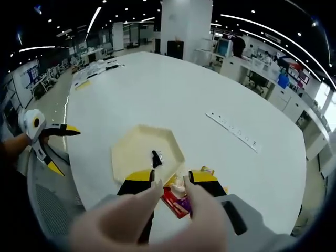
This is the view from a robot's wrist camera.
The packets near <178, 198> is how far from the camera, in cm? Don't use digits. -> twenty-three centimetres
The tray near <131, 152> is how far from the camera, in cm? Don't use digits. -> thirty-two centimetres
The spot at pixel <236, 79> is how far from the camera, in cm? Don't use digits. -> one hundred seventy-nine centimetres
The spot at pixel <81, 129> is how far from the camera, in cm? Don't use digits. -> thirty-seven centimetres
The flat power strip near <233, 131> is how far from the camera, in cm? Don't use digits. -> forty centimetres
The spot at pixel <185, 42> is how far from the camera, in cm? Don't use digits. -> two hundred thirteen centimetres
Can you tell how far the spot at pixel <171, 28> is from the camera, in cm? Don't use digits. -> two hundred six centimetres
